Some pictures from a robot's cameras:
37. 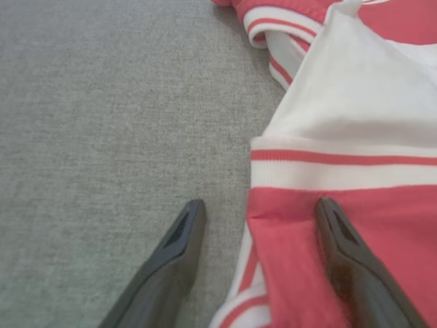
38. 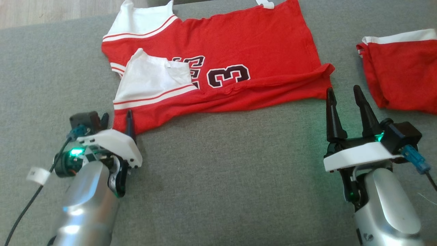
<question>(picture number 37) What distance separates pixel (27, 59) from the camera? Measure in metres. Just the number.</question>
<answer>0.148</answer>
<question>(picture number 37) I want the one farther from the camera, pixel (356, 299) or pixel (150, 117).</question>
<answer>pixel (150, 117)</answer>
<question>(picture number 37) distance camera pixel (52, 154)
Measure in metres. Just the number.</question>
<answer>0.115</answer>
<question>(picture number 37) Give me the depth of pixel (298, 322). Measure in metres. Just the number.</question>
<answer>0.071</answer>
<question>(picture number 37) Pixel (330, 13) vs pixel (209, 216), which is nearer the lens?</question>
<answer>pixel (209, 216)</answer>
